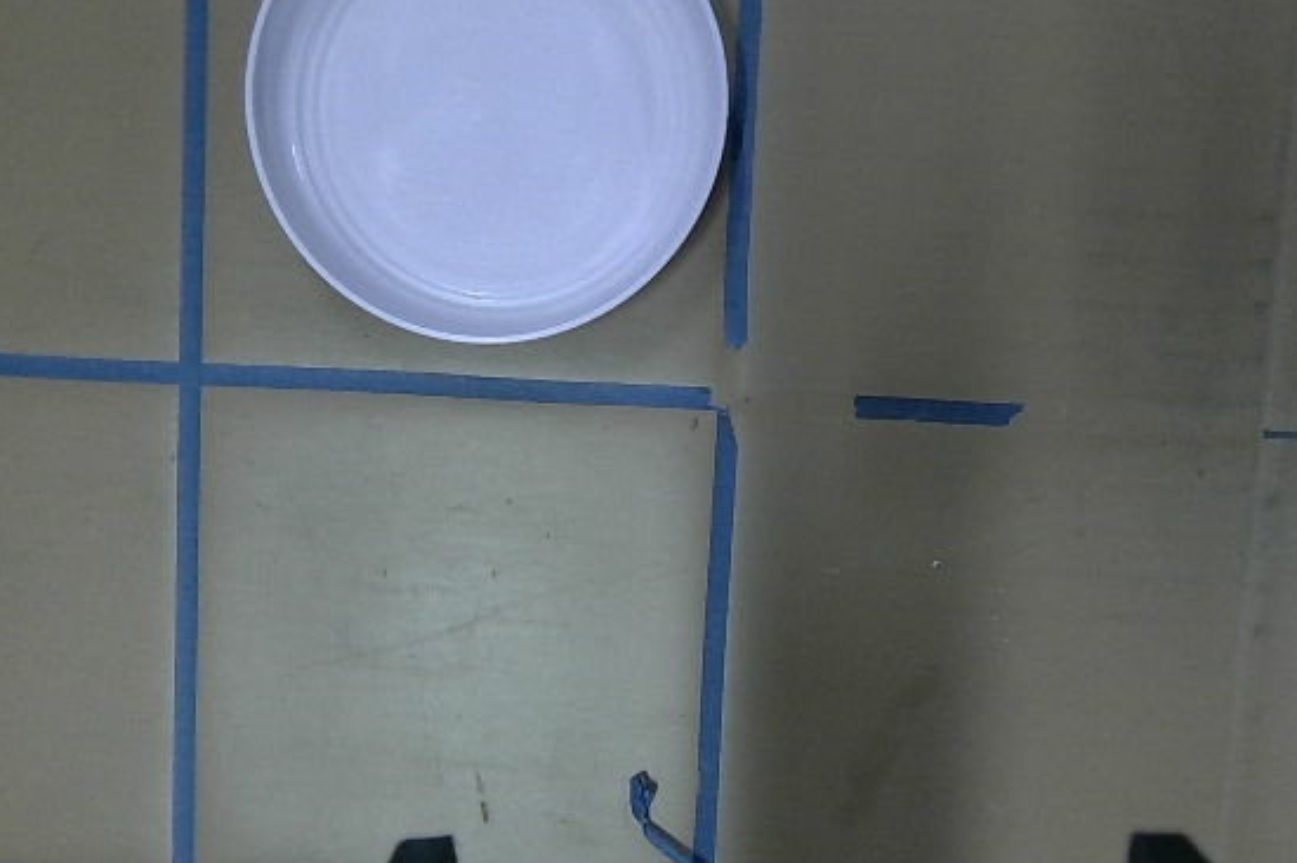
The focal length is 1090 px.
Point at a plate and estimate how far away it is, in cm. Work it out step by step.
Location: (489, 83)
Edge pixels: (246, 113), (725, 113)
Size in pixels = 725 - 246 = 479 px
Actual size ≈ 20.1 cm
Depth = focal length × actual size / size in pixels = 1090 × 20.1 / 479 = 45.7 cm
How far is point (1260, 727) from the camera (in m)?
0.50
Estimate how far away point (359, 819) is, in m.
0.51
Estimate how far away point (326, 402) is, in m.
0.49
